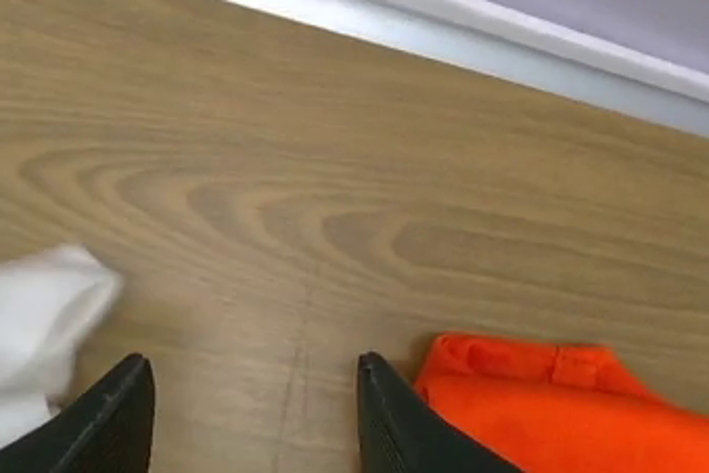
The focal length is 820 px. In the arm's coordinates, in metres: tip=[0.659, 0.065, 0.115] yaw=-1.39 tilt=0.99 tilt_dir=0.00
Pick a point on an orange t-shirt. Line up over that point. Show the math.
Orange t-shirt: at (559, 411)
Spot straight below the gripper: (178, 362)
Offset right in the picture ~ 0.105 m
Offset up in the picture ~ -0.014 m
Picture right, in the arm's axes = (cos(yaw), sin(yaw)) = (cos(-1.39), sin(-1.39)) = (0.180, -0.984)
Picture up, in the arm's axes = (-sin(yaw), cos(yaw)) = (0.984, 0.180)
Move = offset right * picture right + offset up * picture up = 0.105 * (0.180, -0.984) + (-0.014) * (0.984, 0.180) = (0.005, -0.106) m
Target = tip + move = (0.659, 0.065) + (0.005, -0.106) = (0.664, -0.041) m
Distance to move = sqrt(0.005**2 + (-0.106)**2) = 0.106 m
Lined up before the move (within 0.02 m)? 0.106 >= 0.02, so no
